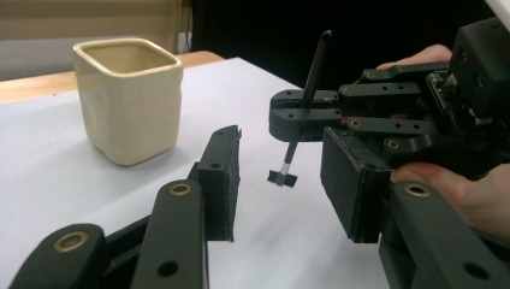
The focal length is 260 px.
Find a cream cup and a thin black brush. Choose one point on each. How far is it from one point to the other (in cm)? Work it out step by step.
Cream cup: at (129, 95), depth ≈ 22.7 cm
Thin black brush: at (316, 68), depth ≈ 15.1 cm
Offset across the image ≈ 14.5 cm
Depth offset = 22.7 - 15.1 = 7.6 cm
Straight-line distance = √(offset across the image² + depth offset²) = √(14.5² + 7.6²) = 16.4 cm
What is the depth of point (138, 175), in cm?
27.6
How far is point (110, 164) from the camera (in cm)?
27.8
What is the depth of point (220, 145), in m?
0.091
